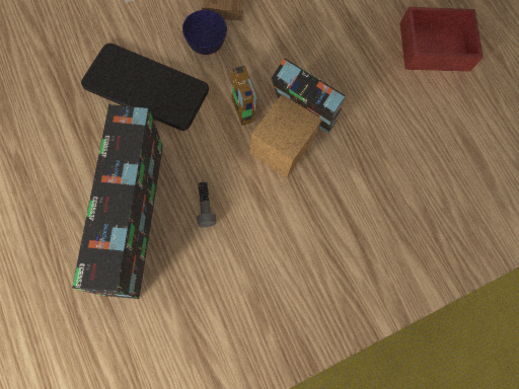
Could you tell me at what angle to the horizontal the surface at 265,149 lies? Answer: 89 deg.
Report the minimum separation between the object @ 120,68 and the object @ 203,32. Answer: 36 mm.
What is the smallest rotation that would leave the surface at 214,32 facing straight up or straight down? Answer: 0 deg.
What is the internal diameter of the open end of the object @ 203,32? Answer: 56 mm.
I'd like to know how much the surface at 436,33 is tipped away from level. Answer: 0 deg.
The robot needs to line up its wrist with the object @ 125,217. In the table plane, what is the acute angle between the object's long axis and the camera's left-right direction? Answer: 85 deg.
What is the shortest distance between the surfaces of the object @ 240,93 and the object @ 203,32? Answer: 69 mm.
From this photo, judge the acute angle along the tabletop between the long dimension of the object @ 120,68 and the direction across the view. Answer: 23 deg.
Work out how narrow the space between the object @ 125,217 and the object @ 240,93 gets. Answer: 103 mm.
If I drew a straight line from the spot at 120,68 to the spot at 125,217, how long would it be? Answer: 245 mm.
